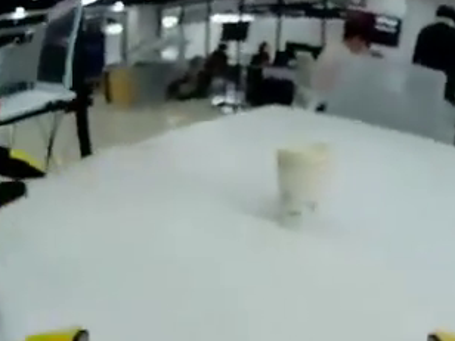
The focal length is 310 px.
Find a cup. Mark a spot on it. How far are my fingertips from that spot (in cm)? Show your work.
Where the fingertips would meet: at (278, 326), depth ≈ 12.8 cm
Cup: at (302, 164), depth ≈ 43.4 cm
Forward = object depth - fingertip depth = 43.4 - 12.8 = 30.6 cm
Right of the fingertips ≈ 5.8 cm
Down from the fingertips ≈ -10.3 cm
Straight-line distance = sqrt(forward^2 + right^2 + down^2) = sqrt(30.6^2 + 5.8^2 + (-10.3)^2) = 32.8 cm
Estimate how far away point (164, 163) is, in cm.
63.1
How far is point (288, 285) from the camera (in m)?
0.32
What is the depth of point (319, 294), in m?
0.31
